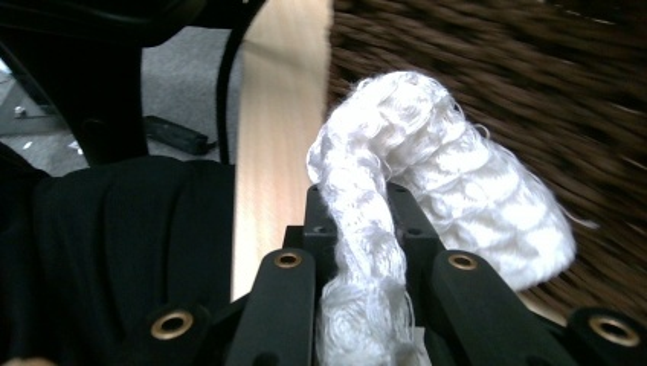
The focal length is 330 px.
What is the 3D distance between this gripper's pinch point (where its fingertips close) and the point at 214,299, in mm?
138

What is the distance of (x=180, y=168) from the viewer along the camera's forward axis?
0.844 ft

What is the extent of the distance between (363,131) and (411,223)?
0.03m

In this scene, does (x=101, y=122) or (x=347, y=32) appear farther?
(x=101, y=122)

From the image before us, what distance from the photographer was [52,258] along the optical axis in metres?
0.20

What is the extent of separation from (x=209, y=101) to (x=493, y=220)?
3.726ft

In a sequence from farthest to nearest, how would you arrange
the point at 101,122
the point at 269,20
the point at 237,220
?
1. the point at 101,122
2. the point at 269,20
3. the point at 237,220

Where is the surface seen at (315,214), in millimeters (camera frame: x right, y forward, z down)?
(-2, 85, 8)

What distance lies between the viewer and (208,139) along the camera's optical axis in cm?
97.9

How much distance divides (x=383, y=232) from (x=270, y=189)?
0.10 meters

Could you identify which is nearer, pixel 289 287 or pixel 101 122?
pixel 289 287

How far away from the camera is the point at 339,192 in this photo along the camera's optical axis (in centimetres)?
8.4

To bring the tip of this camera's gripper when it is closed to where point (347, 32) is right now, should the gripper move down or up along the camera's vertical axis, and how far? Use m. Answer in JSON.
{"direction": "up", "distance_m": 0.058}

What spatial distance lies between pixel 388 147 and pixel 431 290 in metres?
0.04

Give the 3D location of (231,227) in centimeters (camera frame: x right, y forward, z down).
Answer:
(-6.3, 22.7, 3.1)

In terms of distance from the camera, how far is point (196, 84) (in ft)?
3.80

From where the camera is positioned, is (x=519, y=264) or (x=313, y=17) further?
(x=313, y=17)

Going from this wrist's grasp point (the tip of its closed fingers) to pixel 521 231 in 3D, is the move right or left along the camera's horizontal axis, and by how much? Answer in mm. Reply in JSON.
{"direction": "right", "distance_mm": 49}

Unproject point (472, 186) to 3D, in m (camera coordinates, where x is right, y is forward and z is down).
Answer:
(0.043, 0.097, 0.001)

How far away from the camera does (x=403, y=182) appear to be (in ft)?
0.34

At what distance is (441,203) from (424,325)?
1.54 inches

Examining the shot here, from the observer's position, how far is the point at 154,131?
0.97 m

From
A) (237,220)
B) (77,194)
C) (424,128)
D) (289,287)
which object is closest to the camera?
(289,287)

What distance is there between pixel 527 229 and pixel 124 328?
0.22 metres

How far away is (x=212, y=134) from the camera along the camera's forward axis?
102.2cm

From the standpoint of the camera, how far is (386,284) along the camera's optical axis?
2.70 inches

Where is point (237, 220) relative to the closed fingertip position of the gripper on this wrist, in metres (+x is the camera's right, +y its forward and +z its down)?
(-0.049, 0.043, 0.011)
